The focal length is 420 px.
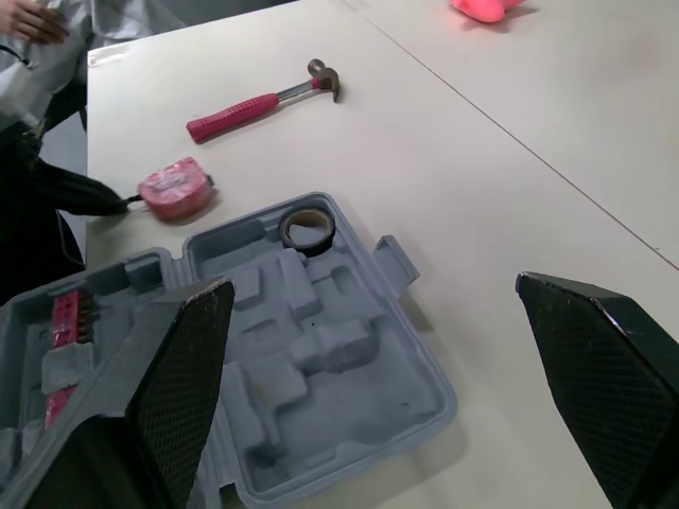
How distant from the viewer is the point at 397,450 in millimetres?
209

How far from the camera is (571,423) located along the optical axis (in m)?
0.08

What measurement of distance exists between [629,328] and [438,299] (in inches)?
8.38

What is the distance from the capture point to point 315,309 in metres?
0.27

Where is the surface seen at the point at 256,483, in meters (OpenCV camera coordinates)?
(-0.042, 0.114, 0.207)

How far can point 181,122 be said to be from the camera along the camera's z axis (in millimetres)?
457

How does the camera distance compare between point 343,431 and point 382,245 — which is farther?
point 382,245

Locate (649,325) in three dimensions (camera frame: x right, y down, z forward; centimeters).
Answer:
(5.1, 1.1, 6.8)

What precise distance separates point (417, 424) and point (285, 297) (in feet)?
0.39

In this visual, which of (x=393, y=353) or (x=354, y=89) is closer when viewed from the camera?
(x=393, y=353)

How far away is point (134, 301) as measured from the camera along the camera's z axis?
0.971 ft

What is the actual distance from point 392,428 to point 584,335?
166 mm

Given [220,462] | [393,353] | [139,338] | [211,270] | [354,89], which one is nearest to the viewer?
[139,338]

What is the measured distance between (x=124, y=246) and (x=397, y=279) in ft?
0.75

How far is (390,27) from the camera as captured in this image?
563mm

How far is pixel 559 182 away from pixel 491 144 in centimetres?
7.2

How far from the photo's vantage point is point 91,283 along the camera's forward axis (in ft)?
0.98

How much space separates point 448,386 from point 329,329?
7.7cm

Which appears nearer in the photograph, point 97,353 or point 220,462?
point 220,462

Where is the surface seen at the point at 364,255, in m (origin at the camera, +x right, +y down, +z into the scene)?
(0.017, 0.000, 0.286)

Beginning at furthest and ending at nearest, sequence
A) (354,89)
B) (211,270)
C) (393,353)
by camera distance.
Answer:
1. (354,89)
2. (211,270)
3. (393,353)

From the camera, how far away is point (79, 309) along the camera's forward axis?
0.29 metres

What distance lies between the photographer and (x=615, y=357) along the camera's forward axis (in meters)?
0.07
